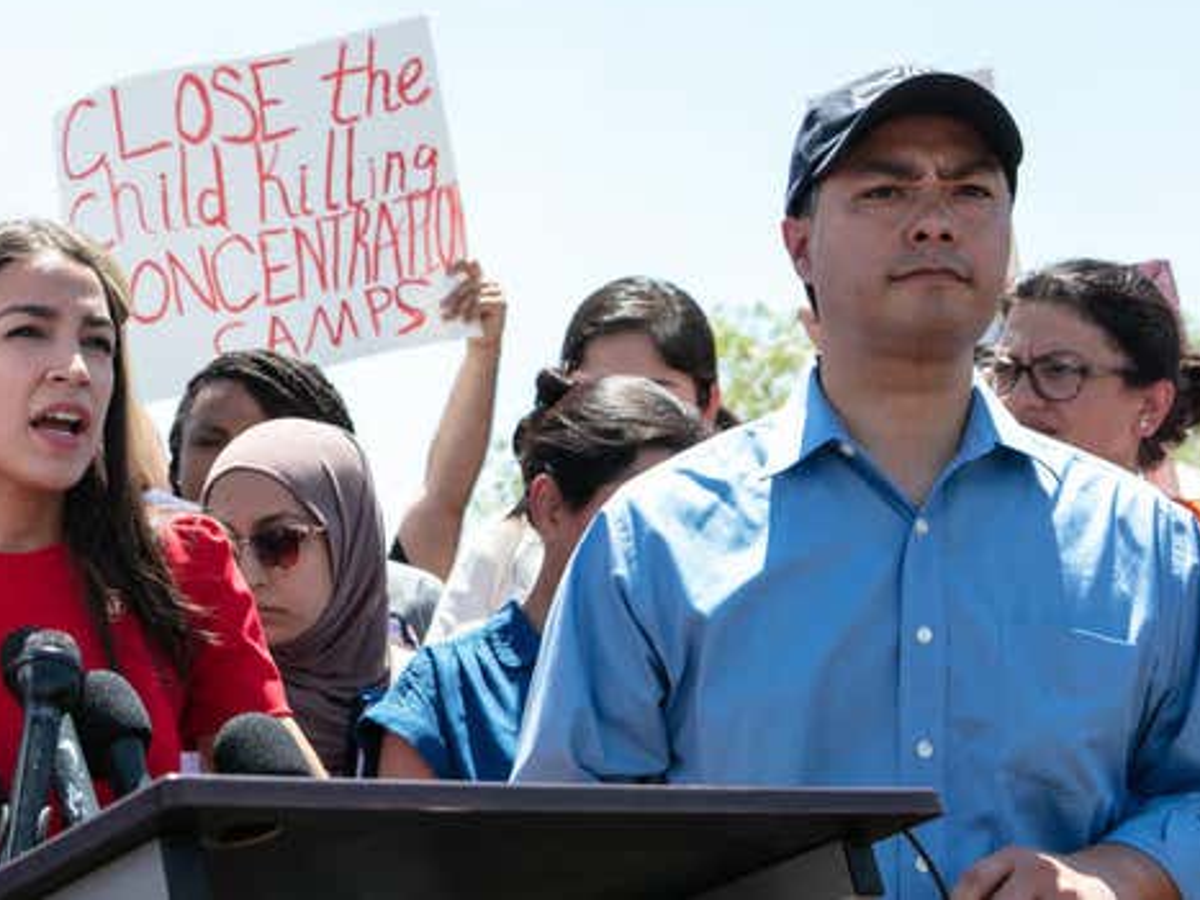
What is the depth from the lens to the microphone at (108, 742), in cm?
315.2
